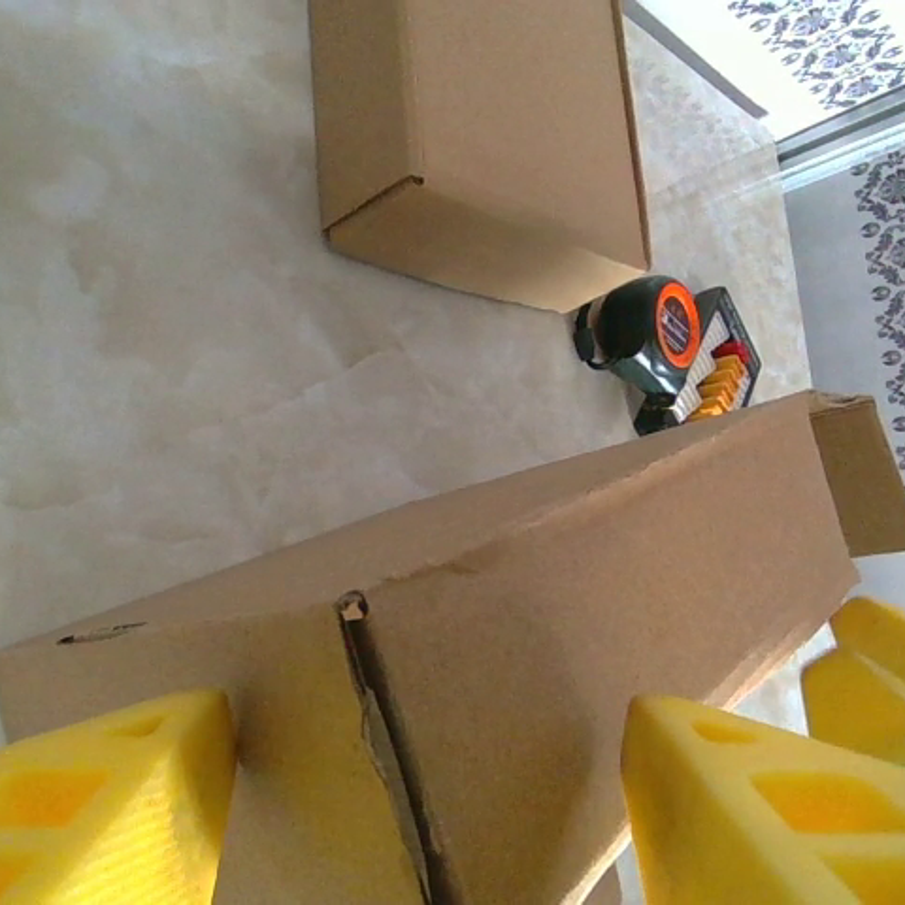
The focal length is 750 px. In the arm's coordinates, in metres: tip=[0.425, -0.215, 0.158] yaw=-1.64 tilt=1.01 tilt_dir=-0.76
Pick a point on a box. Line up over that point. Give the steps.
Box: pixel (479, 161)
Going straight down, the gripper lands at: (429, 729)
Error right in the image ≈ 0.105 m
Error up in the image ≈ 0.180 m
Image right, in the arm's axes = (cos(yaw), sin(yaw)) = (cos(-1.64), sin(-1.64)) = (-0.069, -0.998)
Image up, in the arm's axes = (-sin(yaw), cos(yaw)) = (0.998, -0.069)
Move = error right × image right + error up × image up = 0.105 × (-0.069, -0.998) + 0.180 × (0.998, -0.069) = (0.172, -0.117) m
Goal = tip + move = (0.425, -0.215) + (0.172, -0.117) = (0.597, -0.332) m
Distance to move = √(0.172² + (-0.117)²) = 0.208 m
Lined up before moving (within 0.02 m)? 0.208 ≥ 0.02, so no
